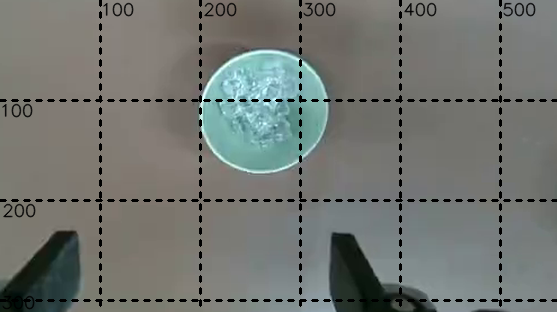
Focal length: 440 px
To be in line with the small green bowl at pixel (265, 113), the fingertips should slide 4 centimeters to the right.
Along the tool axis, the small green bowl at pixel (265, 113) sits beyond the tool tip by 28 centimeters.
